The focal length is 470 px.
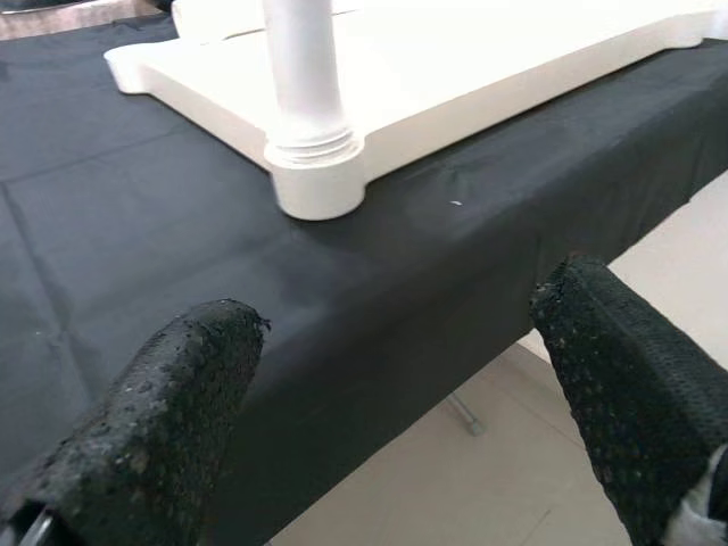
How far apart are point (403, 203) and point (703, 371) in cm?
21.6

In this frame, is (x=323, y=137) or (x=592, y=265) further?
(x=323, y=137)

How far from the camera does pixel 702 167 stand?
39.0 centimetres

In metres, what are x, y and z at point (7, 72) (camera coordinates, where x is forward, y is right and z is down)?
(0.539, -0.427, -0.234)

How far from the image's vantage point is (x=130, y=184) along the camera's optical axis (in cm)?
30.7

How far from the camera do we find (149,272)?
231 mm

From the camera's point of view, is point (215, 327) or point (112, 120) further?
point (112, 120)

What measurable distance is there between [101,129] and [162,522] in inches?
16.21

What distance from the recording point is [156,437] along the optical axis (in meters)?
0.060

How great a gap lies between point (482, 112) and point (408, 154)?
0.071m

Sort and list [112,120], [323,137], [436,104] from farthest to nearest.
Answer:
1. [112,120]
2. [436,104]
3. [323,137]

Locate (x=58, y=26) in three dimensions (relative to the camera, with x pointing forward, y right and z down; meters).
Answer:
(0.938, -0.639, -0.501)

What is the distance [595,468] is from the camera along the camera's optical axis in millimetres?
75

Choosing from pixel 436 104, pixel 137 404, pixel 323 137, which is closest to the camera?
pixel 137 404

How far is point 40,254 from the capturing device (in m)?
0.247

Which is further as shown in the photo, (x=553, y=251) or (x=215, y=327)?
(x=553, y=251)

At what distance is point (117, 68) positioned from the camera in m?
0.434

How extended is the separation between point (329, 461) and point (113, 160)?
0.885 feet

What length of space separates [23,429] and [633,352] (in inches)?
7.60

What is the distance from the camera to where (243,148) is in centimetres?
32.8

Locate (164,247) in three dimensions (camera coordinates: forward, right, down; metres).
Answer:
(0.248, -0.111, -0.012)

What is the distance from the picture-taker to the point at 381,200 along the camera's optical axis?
0.272m

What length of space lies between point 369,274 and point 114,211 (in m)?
0.172
